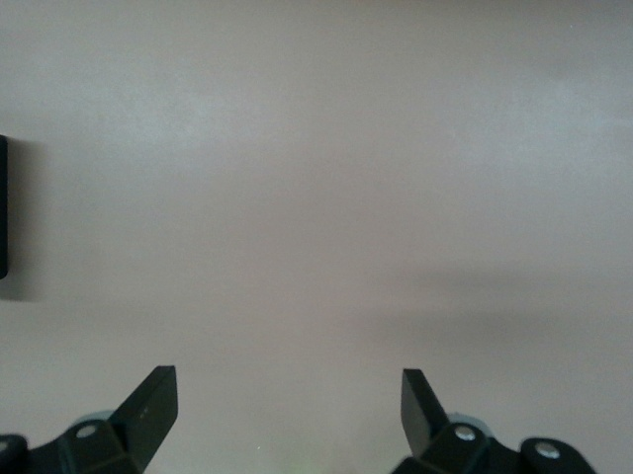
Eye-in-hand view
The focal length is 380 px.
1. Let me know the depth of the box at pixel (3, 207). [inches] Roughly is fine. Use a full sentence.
The box at pixel (3, 207) has a depth from the camera of 22 inches.
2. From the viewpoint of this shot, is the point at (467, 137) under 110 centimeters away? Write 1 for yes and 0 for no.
1
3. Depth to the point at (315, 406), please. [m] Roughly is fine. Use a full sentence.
Looking through the camera, the point at (315, 406) is about 0.63 meters away.
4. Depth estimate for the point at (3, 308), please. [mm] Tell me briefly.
The point at (3, 308) is at a depth of 600 millimeters.
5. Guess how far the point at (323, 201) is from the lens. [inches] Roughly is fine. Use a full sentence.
From the viewpoint of this photo, the point at (323, 201) is 23 inches away.
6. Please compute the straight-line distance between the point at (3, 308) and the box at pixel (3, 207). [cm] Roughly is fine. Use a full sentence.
A straight line from the point at (3, 308) to the box at pixel (3, 207) would be 16 centimeters long.
